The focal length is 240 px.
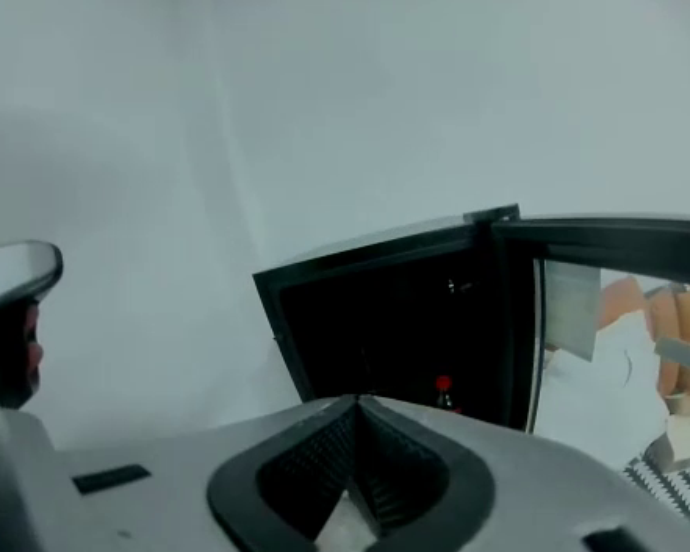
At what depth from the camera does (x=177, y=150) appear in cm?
61.7

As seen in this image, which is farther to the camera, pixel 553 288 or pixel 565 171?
pixel 565 171

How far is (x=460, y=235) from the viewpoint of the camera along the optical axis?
297mm

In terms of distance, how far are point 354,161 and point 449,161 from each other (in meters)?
0.26

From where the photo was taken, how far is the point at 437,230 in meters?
0.31

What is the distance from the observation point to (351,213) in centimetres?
65.5

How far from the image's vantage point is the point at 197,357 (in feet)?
1.85

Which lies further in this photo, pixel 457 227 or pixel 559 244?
pixel 457 227

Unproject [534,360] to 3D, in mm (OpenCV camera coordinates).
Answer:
(243, 108, 242)

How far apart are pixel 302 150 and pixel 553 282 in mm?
666

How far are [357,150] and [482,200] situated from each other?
0.38 metres

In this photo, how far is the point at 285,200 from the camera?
0.67m

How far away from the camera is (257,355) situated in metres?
0.75

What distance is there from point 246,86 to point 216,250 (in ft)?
1.78

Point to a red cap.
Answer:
[443, 382]

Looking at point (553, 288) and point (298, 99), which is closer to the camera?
point (553, 288)

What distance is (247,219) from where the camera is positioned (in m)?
0.69

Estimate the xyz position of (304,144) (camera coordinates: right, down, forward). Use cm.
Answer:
(-12.0, -38.0, 63.3)
